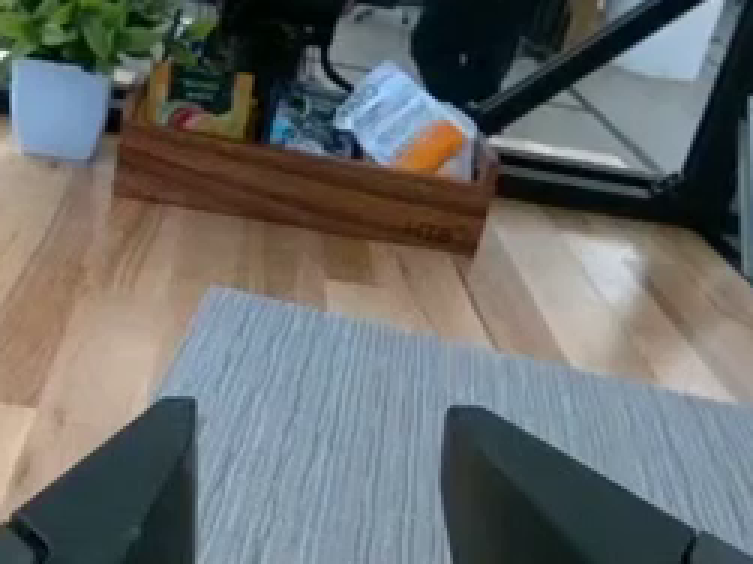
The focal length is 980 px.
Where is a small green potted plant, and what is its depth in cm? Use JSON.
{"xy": [70, 10], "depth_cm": 60.3}
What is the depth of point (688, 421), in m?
0.488
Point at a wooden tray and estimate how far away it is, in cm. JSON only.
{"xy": [355, 199], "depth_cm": 62.7}
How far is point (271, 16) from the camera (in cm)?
65.0
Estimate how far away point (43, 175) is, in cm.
63.8
